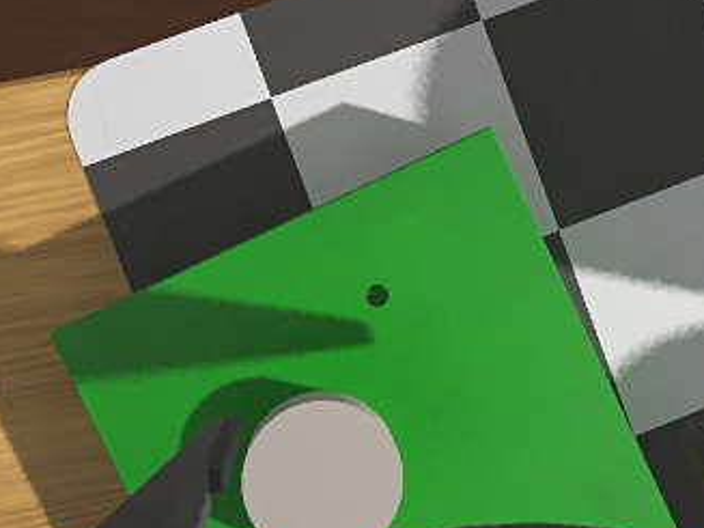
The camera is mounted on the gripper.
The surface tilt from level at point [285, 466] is 0°.
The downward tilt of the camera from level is 86°.
